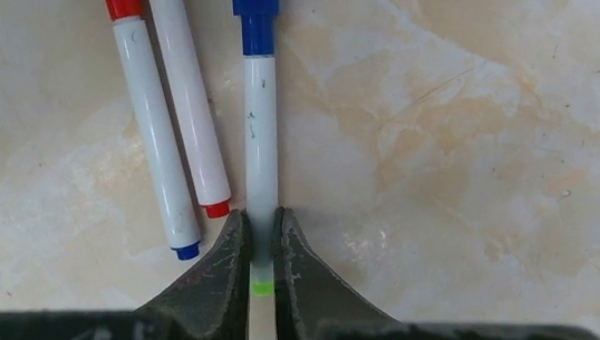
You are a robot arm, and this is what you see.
Input: Give me the direct distance from the spot at (107, 69) to the spot at (510, 20). Measure in centimeters.
Output: 12.0 cm
Input: is the spot at (107, 69) further away than 20 cm from cam
Reply YES or NO.
Output: NO
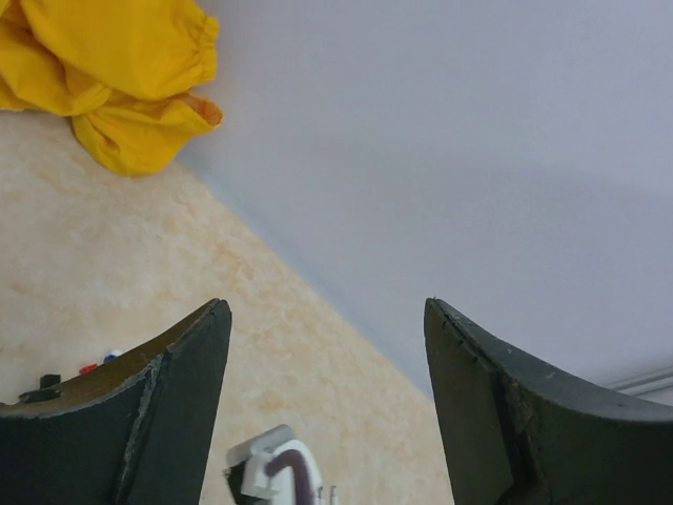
Input: Give me the direct distance from the spot at (207, 344) to the spot at (413, 291). Measure in centimeters.
Output: 70.7 cm
Input: is the spot at (348, 109) further away than 30 cm from cam
Reply YES or NO.
Output: YES
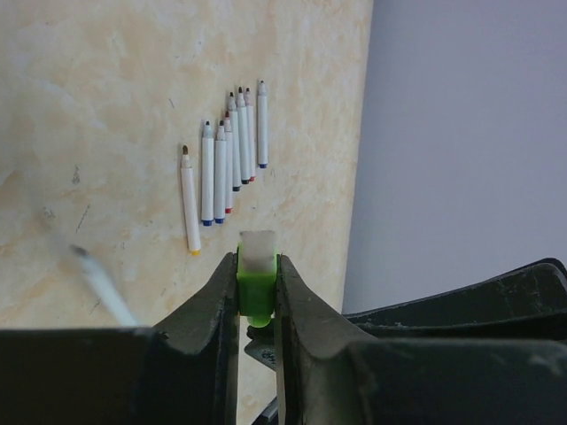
Input: Give me the direct distance from the spot at (153, 156) to the spot at (408, 123). Measure in centimeters.
Output: 61.0 cm
Input: is the spot at (135, 144) further away than 12 cm from cam
Reply YES or NO.
Output: YES
